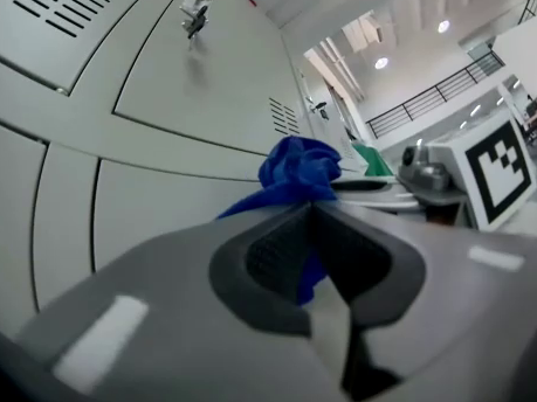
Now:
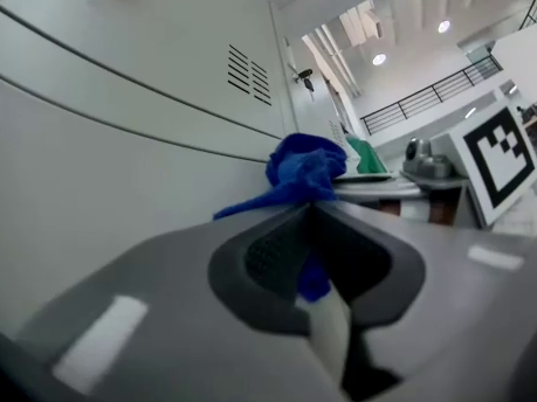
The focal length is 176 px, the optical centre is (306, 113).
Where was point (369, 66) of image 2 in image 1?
[371, 70]
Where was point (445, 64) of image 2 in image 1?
[447, 63]
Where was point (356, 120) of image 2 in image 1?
[362, 125]
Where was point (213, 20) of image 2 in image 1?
[255, 79]
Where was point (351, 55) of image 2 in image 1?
[353, 61]
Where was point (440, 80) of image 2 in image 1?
[443, 79]
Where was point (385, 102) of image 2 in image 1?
[390, 104]
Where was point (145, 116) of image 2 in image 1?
[244, 167]
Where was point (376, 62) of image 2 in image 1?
[378, 66]
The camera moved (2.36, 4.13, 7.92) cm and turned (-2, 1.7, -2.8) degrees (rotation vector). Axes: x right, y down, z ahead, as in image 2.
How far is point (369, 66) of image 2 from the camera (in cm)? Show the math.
In image 1: (371, 70)
Lens distortion: small
Without the rotation = (371, 70) rotated by (2, -1.7, 2.8) degrees = (368, 67)
Disparity in x = 368 - 369 = -1 px, too small to triangulate
Depth ~ 635.6 cm
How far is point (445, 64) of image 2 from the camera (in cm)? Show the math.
In image 1: (447, 63)
Lens distortion: too large to triangulate
Depth ~ 522.4 cm
